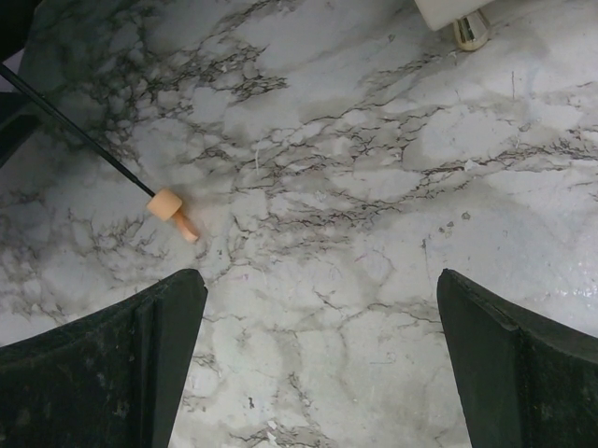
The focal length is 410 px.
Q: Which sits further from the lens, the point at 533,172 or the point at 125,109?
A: point at 125,109
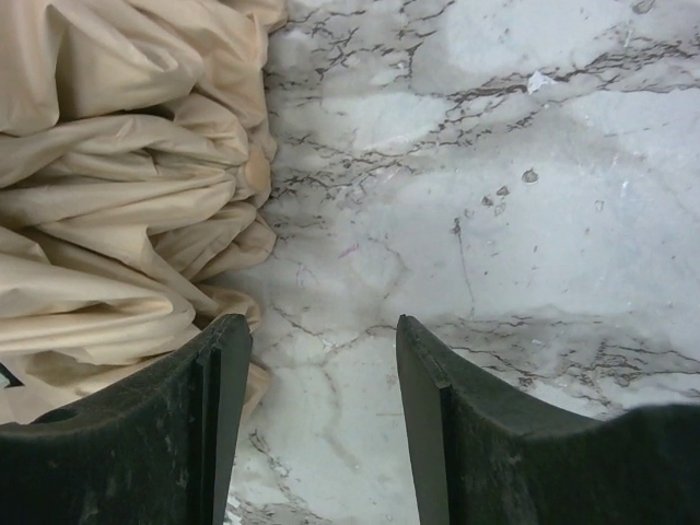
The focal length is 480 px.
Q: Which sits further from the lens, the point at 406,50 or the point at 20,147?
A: point at 406,50
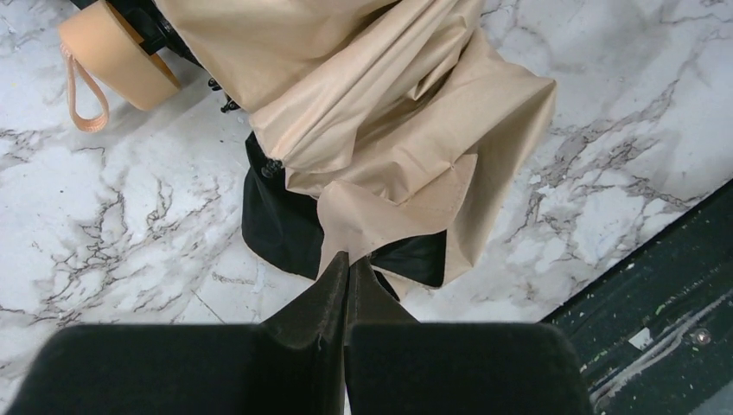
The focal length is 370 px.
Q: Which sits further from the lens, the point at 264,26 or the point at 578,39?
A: point at 578,39
